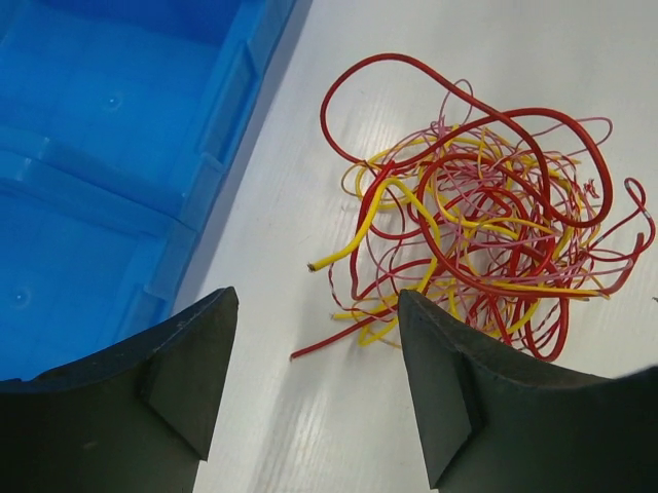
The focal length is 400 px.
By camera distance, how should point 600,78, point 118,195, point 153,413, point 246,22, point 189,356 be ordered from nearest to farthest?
point 153,413
point 189,356
point 118,195
point 246,22
point 600,78

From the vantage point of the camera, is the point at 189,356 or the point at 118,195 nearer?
the point at 189,356

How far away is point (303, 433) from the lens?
237 millimetres

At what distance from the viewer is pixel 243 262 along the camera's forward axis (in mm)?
263

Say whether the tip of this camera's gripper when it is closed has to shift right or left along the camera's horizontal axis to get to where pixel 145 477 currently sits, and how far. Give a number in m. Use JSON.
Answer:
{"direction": "left", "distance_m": 0.032}

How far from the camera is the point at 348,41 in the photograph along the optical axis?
0.292 meters

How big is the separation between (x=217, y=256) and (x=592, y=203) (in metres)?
0.242

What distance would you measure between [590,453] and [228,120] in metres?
0.242

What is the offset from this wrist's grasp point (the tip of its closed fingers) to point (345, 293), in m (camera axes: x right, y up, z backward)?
(0.015, -0.009, -0.103)

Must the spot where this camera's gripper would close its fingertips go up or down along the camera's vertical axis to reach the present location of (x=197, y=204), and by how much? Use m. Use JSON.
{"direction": "up", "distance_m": 0.044}

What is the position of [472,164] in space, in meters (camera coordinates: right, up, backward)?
(0.085, 0.053, -0.242)

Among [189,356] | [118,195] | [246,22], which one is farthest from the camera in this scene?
[246,22]

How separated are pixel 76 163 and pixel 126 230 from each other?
0.317 ft

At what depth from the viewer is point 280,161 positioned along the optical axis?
27.6cm

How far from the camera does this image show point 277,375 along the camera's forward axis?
245 mm

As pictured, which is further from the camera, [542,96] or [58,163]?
[542,96]

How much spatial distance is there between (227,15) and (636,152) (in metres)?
0.281

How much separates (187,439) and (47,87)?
1.048ft

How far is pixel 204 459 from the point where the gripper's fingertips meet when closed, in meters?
0.064

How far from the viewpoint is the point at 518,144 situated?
10.09 inches

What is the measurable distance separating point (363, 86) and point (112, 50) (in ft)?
0.640

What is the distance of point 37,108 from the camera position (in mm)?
298

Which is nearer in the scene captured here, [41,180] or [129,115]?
[41,180]

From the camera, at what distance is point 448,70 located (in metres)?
0.280

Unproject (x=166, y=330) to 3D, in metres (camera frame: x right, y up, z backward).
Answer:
(-0.042, -0.020, -0.102)

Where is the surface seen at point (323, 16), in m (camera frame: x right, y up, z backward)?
(-0.007, 0.176, -0.299)

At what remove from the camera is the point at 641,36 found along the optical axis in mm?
272
